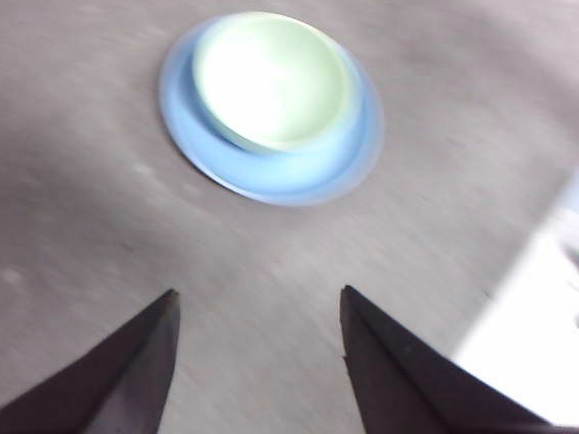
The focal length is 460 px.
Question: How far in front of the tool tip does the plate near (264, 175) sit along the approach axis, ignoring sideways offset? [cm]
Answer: 29.0

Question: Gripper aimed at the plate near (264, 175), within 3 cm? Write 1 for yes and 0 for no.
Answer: 0

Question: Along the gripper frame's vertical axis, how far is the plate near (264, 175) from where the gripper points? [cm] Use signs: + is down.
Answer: 6.2

